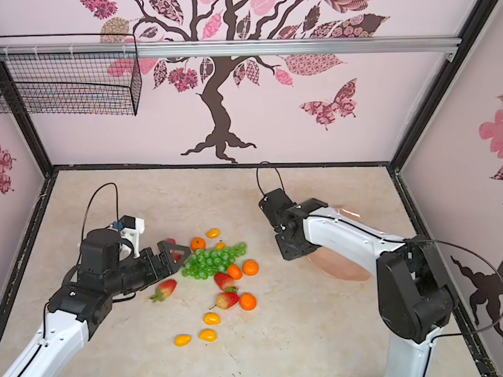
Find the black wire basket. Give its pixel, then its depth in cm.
(40, 73), 95.6 cm
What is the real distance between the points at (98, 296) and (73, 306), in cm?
4.0
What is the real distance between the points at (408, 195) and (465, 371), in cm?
56.5
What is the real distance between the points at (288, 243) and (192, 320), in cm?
32.2
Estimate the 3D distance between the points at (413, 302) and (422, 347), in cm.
9.9
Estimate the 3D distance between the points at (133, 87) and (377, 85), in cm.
71.1
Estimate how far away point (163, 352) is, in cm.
86.2
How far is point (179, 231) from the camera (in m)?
1.070
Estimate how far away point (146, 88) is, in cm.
106.0
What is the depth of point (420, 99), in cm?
110.0
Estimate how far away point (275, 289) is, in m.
0.954
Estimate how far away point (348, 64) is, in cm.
101.6
